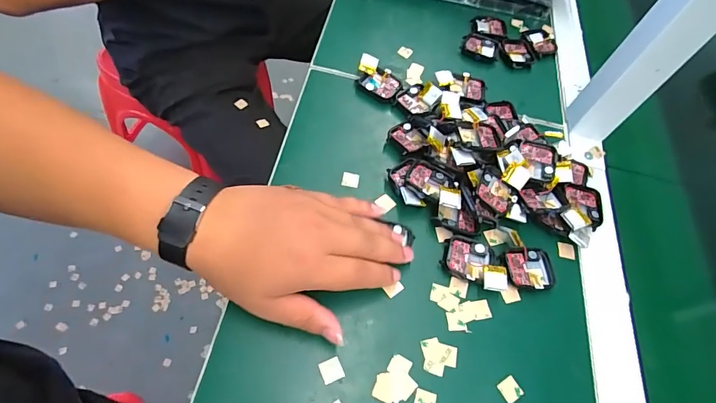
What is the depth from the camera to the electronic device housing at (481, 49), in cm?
52.0
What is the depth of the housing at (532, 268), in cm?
36.6
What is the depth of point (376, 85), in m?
0.453
